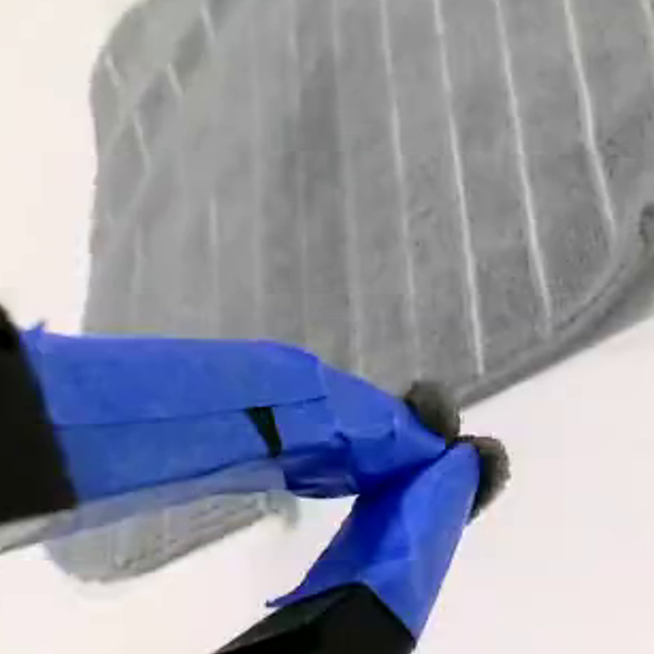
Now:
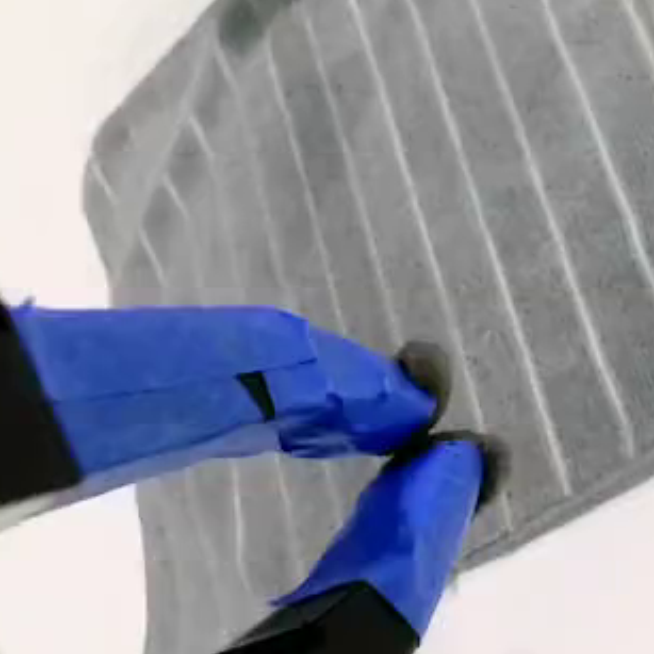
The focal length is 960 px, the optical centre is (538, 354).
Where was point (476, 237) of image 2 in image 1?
[441, 122]
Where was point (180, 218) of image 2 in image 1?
[174, 100]
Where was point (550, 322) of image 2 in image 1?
[494, 204]
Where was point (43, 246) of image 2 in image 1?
[49, 128]
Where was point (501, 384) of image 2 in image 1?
[438, 263]
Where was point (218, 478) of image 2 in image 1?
hidden
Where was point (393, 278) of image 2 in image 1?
[357, 161]
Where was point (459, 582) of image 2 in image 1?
hidden
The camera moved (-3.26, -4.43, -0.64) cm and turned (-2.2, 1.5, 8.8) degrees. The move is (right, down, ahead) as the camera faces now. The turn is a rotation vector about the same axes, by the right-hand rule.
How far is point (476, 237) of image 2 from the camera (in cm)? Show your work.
Match in image 1: (441, 122)
Lens distortion: small
With the camera's turn undone = (441, 122) rotated by (2.2, -1.5, -8.8) degrees = (377, 102)
Parallax in y = 102 - 237 = -135 px
Pixels from centre = 102 - 354 = -252 px
Depth = (focal length * move down - pixels from centre * move ahead) / parallax = (960 * (-4.43) - (-252) * (-0.64)) / (-135) = (-4252.8 - 161.28) / (-135) = -4414.08 / (-135) = 32.7 cm
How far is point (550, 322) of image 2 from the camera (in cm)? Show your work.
Match in image 1: (494, 204)
Lens distortion: small
With the camera's turn undone = (494, 204) rotated by (2.2, -1.5, -8.8) degrees = (443, 176)
Parallax in y = 176 - 322 = -146 px
Pixels from centre = 176 - 354 = -178 px
Depth = (focal length * move down - pixels from centre * move ahead) / parallax = (960 * (-4.43) - (-178) * (-0.64)) / (-146) = (-4252.8 - 113.92) / (-146) = -4366.72 / (-146) = 29.9 cm
